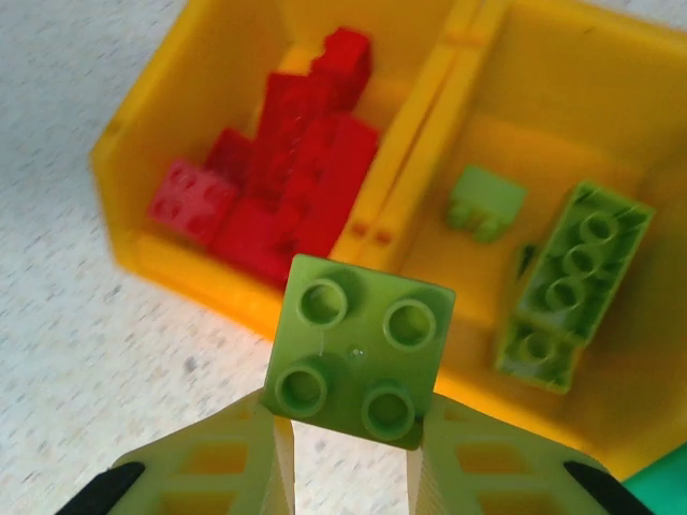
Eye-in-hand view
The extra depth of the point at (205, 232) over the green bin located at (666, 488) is 5 cm.
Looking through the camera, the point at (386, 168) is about 16 cm away.
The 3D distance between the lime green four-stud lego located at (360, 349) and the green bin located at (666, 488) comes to 14 cm.
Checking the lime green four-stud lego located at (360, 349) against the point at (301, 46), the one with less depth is the lime green four-stud lego located at (360, 349).
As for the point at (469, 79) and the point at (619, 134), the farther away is the point at (619, 134).
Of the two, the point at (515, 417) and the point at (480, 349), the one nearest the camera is the point at (515, 417).
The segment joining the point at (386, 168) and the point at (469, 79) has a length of 5 cm.
